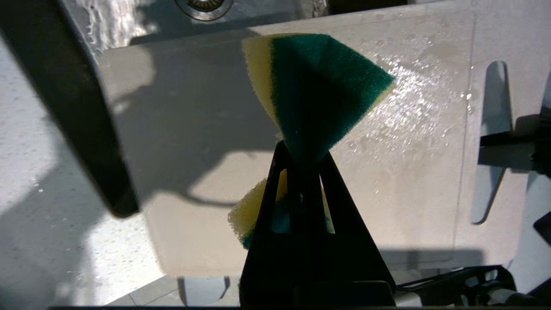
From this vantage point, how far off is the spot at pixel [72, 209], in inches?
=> approx. 13.2 inches
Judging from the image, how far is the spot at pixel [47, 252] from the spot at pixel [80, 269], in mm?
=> approx. 43 millimetres
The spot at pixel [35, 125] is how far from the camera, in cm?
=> approx. 30.8 centimetres
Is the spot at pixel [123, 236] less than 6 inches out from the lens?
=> no
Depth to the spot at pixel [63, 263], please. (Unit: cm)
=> approx. 34.6 centimetres
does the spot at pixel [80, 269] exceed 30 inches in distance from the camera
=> no
